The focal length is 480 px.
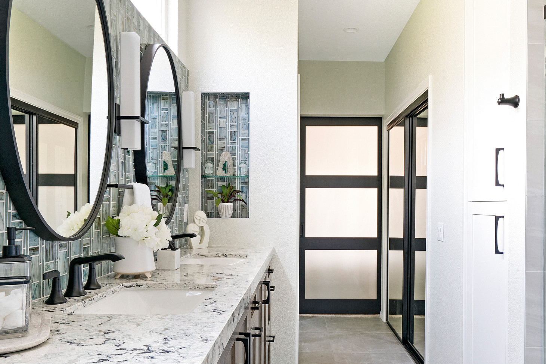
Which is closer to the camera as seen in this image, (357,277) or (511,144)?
(511,144)

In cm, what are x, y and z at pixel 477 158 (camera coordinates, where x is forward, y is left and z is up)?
(240, -105, 12)

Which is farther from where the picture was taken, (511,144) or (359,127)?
(359,127)

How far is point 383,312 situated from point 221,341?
4298mm

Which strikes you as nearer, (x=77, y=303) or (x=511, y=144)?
(x=77, y=303)

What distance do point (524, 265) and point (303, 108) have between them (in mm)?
3629

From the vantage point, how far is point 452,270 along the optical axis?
275 centimetres

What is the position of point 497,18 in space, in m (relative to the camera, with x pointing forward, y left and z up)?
(2.14, -1.01, 0.73)

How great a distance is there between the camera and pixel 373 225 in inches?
202

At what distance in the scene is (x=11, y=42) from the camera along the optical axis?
1.24 meters

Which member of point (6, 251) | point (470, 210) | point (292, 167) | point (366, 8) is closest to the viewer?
point (6, 251)

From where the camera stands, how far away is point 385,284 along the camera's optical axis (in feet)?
16.2

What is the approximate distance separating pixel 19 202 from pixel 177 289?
55 centimetres

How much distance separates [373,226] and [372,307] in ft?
2.93

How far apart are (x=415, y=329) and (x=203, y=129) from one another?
229cm

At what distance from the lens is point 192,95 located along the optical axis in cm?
302

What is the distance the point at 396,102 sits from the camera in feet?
14.5

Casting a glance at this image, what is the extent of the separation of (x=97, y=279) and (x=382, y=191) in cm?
388

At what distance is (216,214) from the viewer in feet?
10.6

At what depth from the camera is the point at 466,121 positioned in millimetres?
2523

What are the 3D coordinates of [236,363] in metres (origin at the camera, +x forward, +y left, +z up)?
(1.35, 0.10, -0.52)

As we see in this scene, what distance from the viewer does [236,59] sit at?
3254mm

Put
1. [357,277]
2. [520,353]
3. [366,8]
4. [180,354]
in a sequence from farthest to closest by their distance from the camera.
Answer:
[357,277], [366,8], [520,353], [180,354]
